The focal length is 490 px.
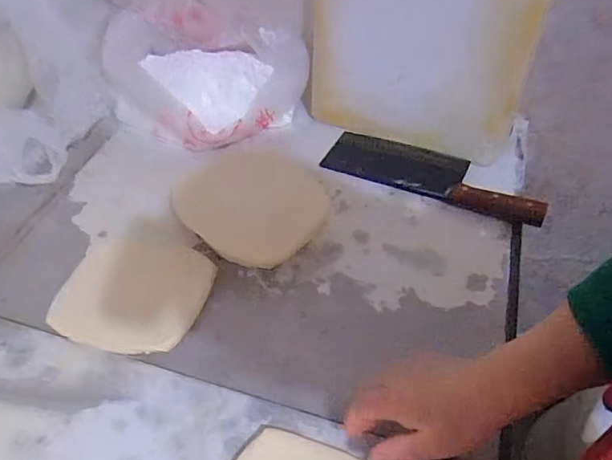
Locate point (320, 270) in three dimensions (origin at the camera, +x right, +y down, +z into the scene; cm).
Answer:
(1.7, 4.8, 57.2)

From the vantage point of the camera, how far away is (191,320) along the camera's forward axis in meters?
0.520

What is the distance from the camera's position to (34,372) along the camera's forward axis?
0.490 metres

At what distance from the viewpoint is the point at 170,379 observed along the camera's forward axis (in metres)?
0.485

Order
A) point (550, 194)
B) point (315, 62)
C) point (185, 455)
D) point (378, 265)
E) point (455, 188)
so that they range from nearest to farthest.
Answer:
point (185, 455), point (378, 265), point (455, 188), point (315, 62), point (550, 194)

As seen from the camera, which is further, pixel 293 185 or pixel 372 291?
pixel 293 185

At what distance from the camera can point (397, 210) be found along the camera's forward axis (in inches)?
25.43

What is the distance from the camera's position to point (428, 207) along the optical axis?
0.647 metres

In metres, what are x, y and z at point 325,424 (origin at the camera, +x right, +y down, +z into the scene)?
(0.018, 0.180, 0.452)

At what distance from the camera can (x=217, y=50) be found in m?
0.793

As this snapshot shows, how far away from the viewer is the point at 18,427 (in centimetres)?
45.2

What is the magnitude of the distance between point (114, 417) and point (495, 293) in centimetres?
41.5

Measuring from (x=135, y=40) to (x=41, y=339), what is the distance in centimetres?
54.9

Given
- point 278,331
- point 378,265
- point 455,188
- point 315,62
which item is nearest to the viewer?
point 278,331

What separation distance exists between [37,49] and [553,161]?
32.43 inches

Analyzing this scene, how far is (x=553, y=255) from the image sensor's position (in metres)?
0.924

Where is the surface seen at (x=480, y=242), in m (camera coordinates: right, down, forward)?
(0.213, 0.016, 0.605)

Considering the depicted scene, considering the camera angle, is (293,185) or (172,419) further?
(293,185)

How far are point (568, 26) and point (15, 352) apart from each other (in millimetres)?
749

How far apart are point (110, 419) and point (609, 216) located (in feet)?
2.714

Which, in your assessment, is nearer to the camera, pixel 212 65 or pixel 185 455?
pixel 185 455

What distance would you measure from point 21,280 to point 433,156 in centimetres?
57.5

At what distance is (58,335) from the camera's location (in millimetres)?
516
